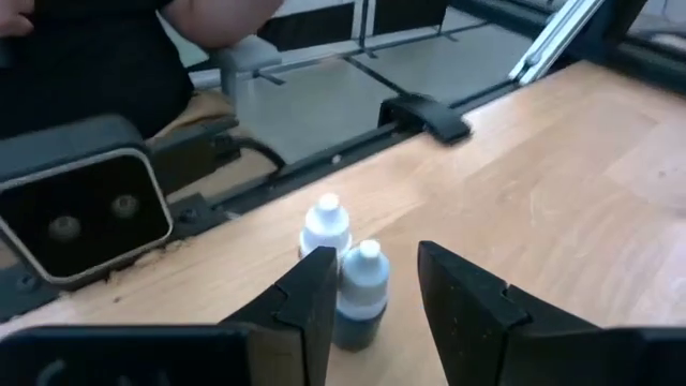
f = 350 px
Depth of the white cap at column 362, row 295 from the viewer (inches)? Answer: That's 3.9 inches.
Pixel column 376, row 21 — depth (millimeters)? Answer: It's 2352 millimeters away.
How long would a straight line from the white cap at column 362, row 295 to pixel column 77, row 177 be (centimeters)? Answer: Approximately 9.4 centimeters.
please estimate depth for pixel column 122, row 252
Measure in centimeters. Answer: Around 12.8 centimeters.
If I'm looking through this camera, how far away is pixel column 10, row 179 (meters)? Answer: That's 0.097 meters.
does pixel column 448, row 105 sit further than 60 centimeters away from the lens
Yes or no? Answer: no
